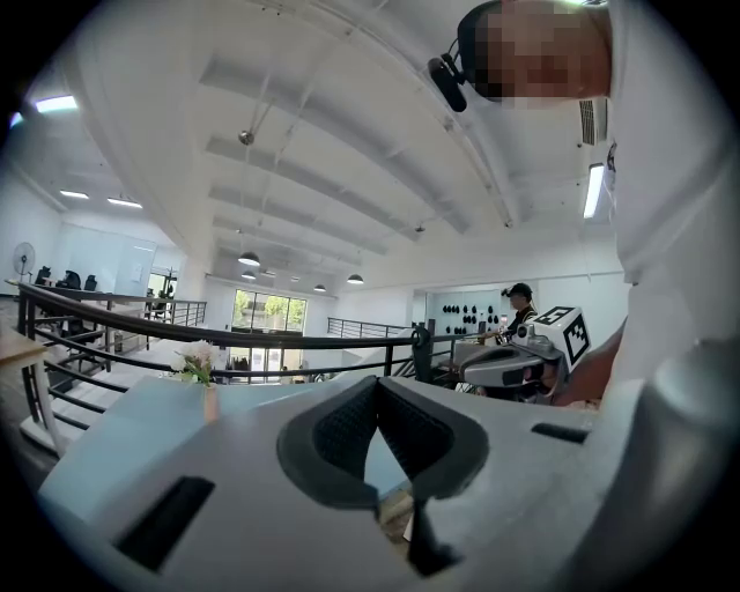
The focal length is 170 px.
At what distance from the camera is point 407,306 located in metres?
5.419

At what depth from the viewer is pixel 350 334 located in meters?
6.231

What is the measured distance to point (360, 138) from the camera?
2.058 meters

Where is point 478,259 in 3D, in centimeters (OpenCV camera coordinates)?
(263.2, -81.6, 395.1)

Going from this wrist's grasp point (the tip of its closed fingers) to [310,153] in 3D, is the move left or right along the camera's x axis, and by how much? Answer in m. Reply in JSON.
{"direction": "left", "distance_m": 1.087}

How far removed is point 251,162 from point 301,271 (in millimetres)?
4744

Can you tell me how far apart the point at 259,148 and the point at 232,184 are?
140.4 cm

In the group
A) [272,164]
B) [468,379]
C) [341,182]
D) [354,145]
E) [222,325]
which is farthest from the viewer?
[222,325]

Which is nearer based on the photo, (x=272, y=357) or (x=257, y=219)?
(x=257, y=219)

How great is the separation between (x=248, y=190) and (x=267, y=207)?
658 millimetres

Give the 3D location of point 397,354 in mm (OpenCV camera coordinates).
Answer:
(549, 1407, 3788)

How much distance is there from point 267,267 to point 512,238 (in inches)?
309.12

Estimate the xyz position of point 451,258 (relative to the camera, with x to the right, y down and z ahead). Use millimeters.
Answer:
(2149, -923, 4494)

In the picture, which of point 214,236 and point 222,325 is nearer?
point 214,236

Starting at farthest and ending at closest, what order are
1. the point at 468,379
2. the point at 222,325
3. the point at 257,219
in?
the point at 222,325 > the point at 257,219 > the point at 468,379

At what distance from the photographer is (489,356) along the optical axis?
209 millimetres

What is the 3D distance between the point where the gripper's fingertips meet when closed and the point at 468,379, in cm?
15.0

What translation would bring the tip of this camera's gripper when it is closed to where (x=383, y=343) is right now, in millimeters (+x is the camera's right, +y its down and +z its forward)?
(85, 408, 1403)

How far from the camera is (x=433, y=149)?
2.171 meters

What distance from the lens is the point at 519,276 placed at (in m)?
3.153

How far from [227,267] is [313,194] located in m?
4.843

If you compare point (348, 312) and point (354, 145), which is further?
point (348, 312)

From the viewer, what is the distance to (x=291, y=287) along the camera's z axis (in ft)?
22.129

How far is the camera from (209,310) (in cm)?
517.3

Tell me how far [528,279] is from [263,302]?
324.79 inches

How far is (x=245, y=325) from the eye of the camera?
5781 millimetres

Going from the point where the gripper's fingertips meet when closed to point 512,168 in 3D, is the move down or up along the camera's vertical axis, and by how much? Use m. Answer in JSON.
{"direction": "up", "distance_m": 2.076}
